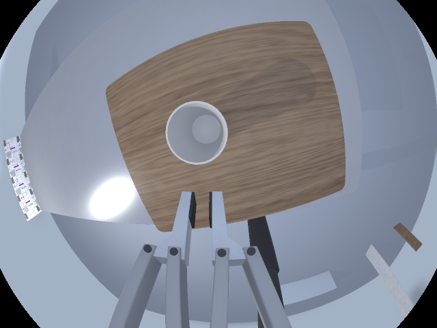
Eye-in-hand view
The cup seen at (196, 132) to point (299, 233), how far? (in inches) approx. 58.3in
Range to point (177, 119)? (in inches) approx. 8.7in
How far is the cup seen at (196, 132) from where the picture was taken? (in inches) approx. 11.5in
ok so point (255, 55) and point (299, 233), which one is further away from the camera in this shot point (299, 233)
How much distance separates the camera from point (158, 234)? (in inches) approx. 55.1in
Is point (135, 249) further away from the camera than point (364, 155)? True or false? true
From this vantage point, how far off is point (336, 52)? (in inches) approx. 8.1in
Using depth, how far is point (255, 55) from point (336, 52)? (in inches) approx. 8.5in
